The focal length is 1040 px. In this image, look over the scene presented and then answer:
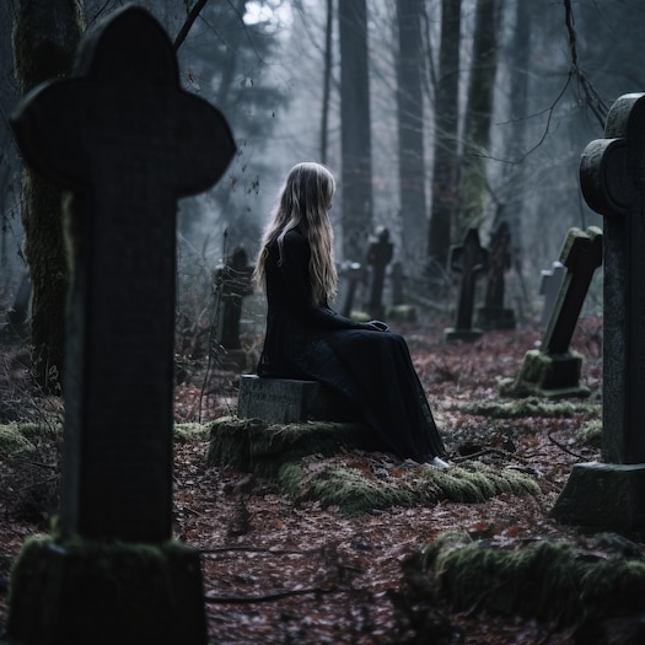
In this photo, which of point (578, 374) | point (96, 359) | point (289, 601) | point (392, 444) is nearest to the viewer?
point (96, 359)

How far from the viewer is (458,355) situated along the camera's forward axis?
651 inches

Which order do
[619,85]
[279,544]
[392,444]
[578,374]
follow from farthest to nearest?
[619,85] → [578,374] → [392,444] → [279,544]

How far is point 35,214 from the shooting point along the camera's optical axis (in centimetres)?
874

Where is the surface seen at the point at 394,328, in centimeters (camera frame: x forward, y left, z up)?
(2160, -151, -13)

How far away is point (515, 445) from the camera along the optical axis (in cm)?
900

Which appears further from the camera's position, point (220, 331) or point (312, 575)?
point (220, 331)

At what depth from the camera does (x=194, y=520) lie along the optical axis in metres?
6.45

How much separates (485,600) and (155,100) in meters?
2.73

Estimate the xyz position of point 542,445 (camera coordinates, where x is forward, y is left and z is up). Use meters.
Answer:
(9.27, -1.97, -1.10)

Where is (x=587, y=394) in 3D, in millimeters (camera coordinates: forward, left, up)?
(12129, -3108, -849)

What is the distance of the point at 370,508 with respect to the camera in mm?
6523

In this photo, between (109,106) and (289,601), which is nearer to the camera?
(109,106)

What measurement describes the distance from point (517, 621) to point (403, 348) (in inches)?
126

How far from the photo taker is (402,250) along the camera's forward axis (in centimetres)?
2655

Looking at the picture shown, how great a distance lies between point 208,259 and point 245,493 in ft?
29.3

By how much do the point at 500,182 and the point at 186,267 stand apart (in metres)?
14.1

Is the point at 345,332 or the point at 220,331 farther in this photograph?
the point at 220,331

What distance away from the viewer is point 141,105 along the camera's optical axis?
153 inches

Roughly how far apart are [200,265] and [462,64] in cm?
2304

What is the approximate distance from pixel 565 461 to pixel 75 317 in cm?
556

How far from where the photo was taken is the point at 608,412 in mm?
5881

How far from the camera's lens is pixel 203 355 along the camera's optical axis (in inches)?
502
